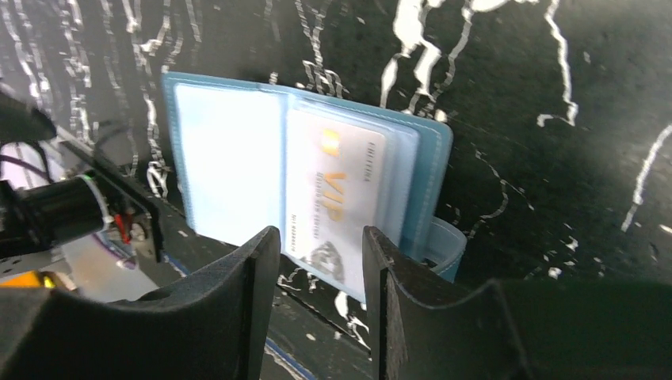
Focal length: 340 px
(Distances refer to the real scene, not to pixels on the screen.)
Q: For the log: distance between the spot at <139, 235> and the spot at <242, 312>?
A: Measured in 3D, the distance from the spot at <139, 235> to the spot at <242, 312> is 0.312 m.
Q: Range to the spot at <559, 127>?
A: From the lens, the spot at <559, 127> is about 0.112 m away.
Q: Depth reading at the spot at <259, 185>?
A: The estimated depth of the spot at <259, 185> from the camera is 0.189 m.
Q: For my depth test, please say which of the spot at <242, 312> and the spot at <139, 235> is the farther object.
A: As for the spot at <242, 312> and the spot at <139, 235>, the farther away is the spot at <139, 235>.
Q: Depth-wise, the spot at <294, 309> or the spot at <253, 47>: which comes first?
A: In the depth comparison of the spot at <294, 309> and the spot at <253, 47>, the closer one is the spot at <253, 47>.
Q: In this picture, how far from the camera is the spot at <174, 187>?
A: The spot at <174, 187> lies at roughly 0.280 m from the camera.
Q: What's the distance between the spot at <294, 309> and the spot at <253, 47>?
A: The distance separating the spot at <294, 309> and the spot at <253, 47> is roughly 0.173 m.
